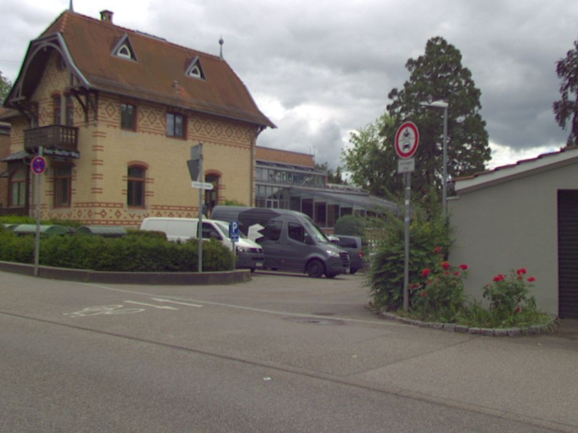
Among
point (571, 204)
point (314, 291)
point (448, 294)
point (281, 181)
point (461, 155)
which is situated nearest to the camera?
point (448, 294)

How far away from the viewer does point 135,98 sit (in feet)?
102

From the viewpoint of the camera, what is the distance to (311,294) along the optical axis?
41.0ft

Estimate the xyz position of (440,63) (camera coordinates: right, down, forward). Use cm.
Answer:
(1579, -1550, 6637)

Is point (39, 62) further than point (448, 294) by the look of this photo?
Yes

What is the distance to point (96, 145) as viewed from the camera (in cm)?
2940

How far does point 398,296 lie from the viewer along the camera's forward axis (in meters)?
11.5

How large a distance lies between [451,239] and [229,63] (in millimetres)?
30816

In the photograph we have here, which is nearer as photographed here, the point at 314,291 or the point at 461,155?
the point at 314,291

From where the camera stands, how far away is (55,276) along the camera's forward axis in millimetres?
13459

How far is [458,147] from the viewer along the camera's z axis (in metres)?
72.7

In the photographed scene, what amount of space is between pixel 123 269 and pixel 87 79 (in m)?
16.0

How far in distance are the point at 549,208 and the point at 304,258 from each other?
49.6 feet

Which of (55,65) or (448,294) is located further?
(55,65)

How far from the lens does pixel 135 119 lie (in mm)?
31159

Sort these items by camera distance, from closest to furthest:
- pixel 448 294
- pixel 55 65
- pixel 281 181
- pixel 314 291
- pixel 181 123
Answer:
pixel 448 294 < pixel 314 291 < pixel 55 65 < pixel 181 123 < pixel 281 181

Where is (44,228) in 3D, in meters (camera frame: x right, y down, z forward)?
(-6.14, 0.27, 16.40)

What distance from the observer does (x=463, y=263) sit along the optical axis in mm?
9436

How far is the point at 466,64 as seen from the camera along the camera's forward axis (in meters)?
66.2

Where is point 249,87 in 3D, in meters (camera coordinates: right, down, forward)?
(-2.44, -7.69, 39.60)

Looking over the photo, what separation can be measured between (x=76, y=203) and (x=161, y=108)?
617 cm

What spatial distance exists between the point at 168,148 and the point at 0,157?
1300cm

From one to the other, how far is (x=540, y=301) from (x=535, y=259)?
28.4 inches
